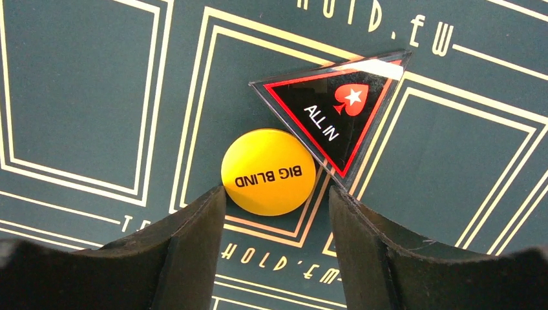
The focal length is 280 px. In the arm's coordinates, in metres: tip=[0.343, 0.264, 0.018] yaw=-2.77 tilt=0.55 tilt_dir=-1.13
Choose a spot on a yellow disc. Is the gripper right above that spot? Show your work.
Yellow disc: pixel (267, 168)
Where the gripper would land: (275, 207)
Error right in the picture: about -0.004 m
Error up in the picture: about 0.023 m
Picture right, in the arm's axes = (cos(yaw), sin(yaw)) = (cos(-2.77), sin(-2.77)) = (-0.932, -0.363)
Picture up, in the arm's axes = (-sin(yaw), cos(yaw)) = (0.363, -0.932)
Move = error right * picture right + error up * picture up = -0.004 * (-0.932, -0.363) + 0.023 * (0.363, -0.932) = (0.012, -0.020) m
New position = tip + move = (0.343, 0.264) + (0.012, -0.020) = (0.355, 0.244) m
Distance to move = sqrt(0.012^2 + (-0.020)^2) = 0.023 m
Lined up (within 0.02 m)? 0.023 >= 0.02, so no
